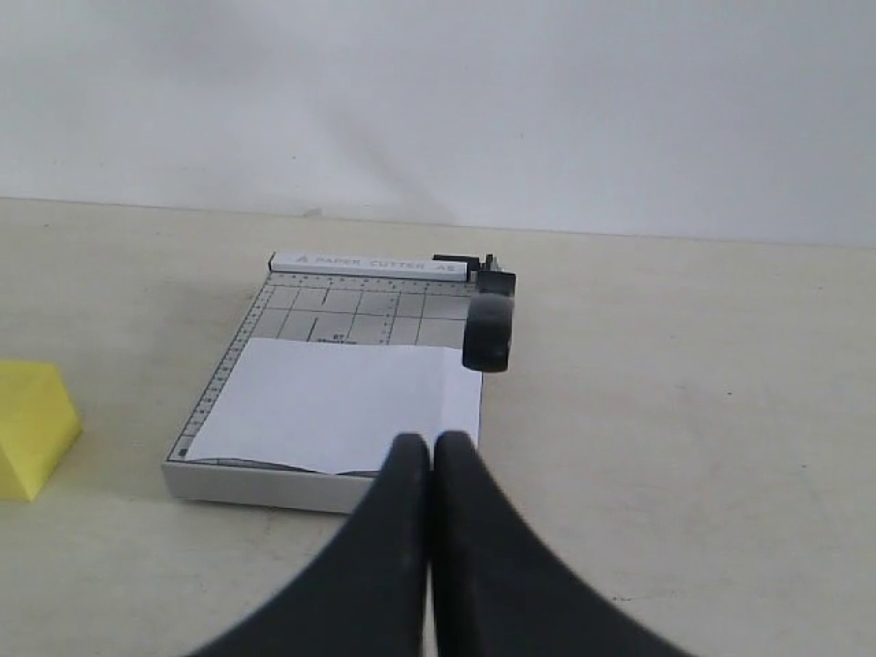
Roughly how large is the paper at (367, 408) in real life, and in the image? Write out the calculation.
Physical size ≈ 17.1 cm
Edges: (216, 401), (479, 414)
Size in the image = sqrt((479 - 216)^2 + (414 - 401)^2) = 263 px
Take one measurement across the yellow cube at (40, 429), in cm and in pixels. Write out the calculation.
Physical size ≈ 7.9 cm
Edges: (40, 363), (40, 489)
Size in the image = 489 - 363 = 126 px
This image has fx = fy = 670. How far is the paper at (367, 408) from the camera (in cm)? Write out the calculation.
Depth = focal length * physical size / size in the image = 670 * 17.1 / 263 = 43.6 cm
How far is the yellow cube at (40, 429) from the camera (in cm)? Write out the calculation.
Depth = focal length * physical size / size in the image = 670 * 7.9 / 126 = 42.0 cm
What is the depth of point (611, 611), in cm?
6.8
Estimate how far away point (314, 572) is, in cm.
7.5
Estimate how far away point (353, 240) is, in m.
0.68
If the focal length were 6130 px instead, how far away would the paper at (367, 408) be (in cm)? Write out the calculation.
Depth = focal length * physical size / size in the image = 6130 * 17.1 / 263 = 398.6 cm
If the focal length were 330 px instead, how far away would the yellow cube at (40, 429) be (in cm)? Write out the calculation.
Depth = focal length * physical size / size in the image = 330 * 7.9 / 126 = 20.7 cm
